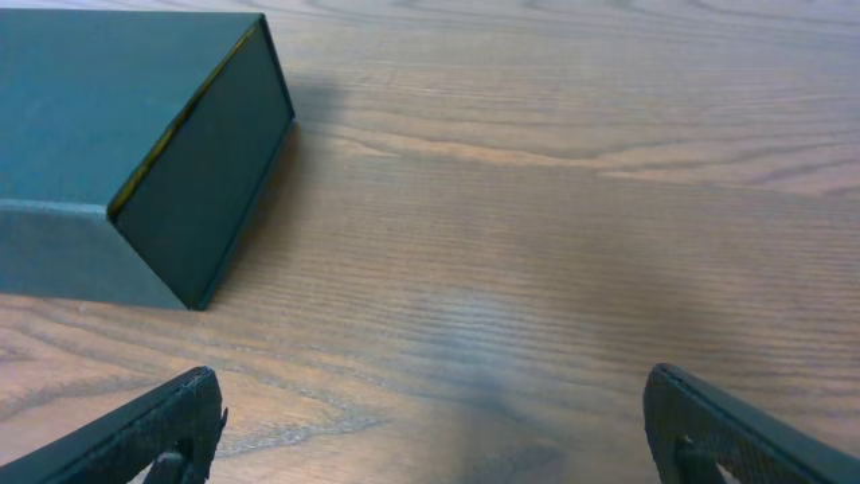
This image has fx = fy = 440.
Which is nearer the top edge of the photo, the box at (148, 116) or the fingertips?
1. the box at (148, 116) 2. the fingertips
1
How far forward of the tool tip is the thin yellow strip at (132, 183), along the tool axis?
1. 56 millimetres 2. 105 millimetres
2
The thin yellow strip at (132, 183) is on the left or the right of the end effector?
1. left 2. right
1
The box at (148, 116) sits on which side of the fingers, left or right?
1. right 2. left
2
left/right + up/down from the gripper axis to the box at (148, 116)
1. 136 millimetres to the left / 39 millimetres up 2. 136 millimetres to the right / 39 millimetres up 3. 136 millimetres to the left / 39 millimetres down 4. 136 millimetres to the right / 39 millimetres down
1
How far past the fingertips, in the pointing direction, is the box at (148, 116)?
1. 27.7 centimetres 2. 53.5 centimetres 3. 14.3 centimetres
3
